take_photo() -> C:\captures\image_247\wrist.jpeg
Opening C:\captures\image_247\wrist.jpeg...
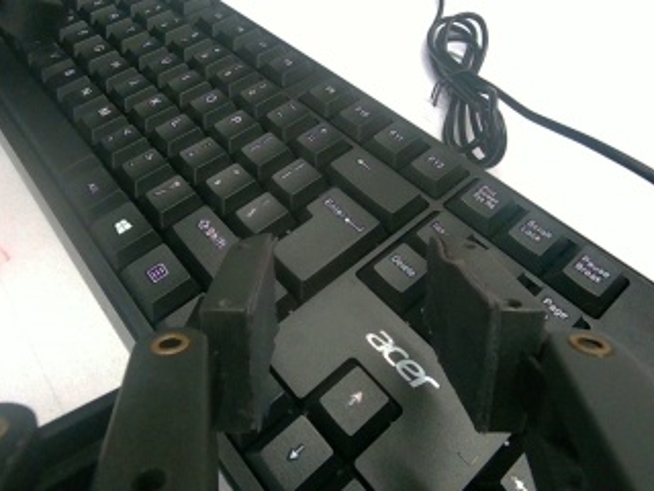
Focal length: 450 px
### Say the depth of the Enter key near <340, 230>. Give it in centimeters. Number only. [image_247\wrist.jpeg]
14.3

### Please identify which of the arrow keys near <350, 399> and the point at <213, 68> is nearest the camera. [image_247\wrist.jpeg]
arrow keys near <350, 399>

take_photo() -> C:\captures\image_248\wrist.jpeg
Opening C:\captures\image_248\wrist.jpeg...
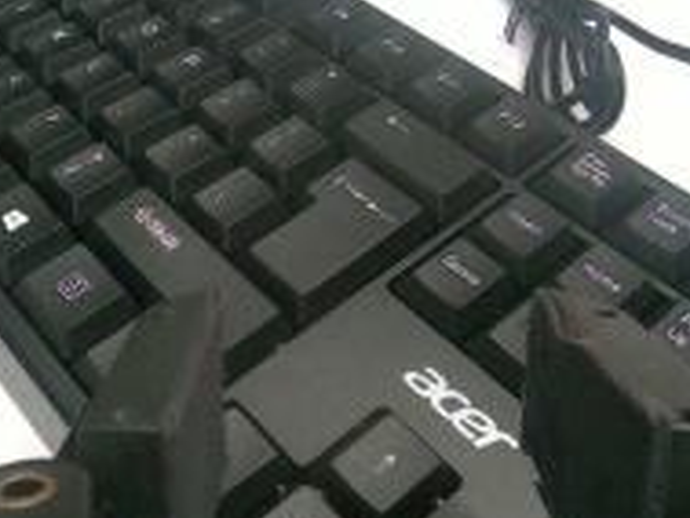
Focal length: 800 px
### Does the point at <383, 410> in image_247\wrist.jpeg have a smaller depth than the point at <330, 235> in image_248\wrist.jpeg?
Yes

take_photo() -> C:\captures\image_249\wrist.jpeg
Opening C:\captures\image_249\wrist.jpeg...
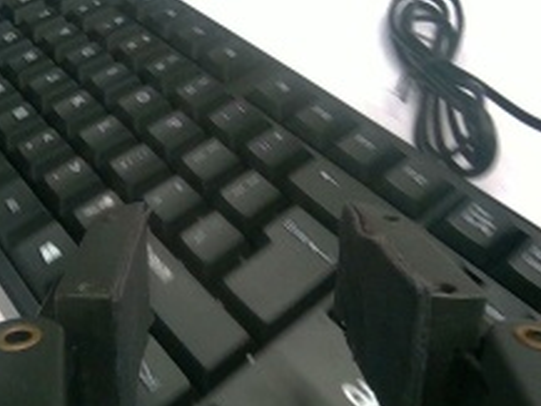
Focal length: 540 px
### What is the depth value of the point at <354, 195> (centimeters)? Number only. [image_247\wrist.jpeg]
15.5

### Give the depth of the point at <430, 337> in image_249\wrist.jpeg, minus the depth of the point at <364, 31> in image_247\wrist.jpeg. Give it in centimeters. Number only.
-18.2

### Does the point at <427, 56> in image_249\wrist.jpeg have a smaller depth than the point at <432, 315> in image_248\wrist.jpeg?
No

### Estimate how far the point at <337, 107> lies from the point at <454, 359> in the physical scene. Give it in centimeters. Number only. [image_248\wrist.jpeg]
7.0

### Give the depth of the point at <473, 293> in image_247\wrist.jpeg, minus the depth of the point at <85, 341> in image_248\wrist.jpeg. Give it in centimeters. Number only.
-6.9

